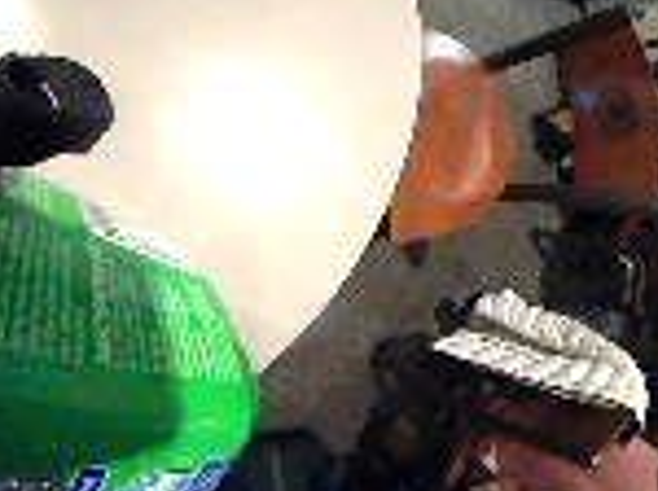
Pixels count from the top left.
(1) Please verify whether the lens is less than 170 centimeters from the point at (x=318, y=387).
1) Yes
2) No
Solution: 1
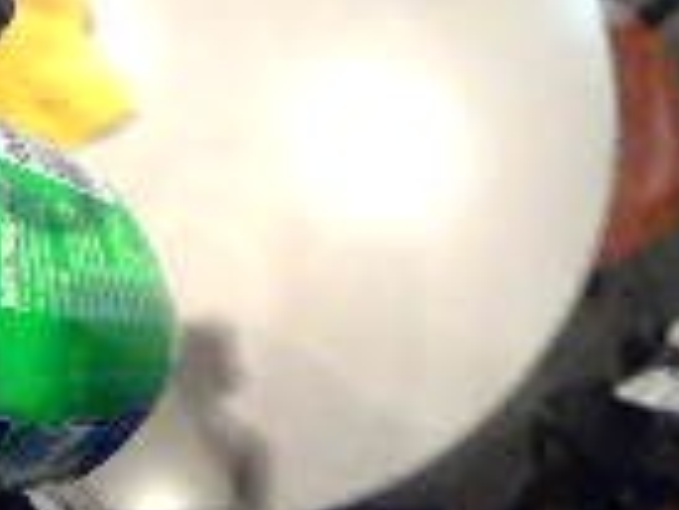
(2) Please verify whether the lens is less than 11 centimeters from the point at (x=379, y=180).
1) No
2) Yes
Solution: 1
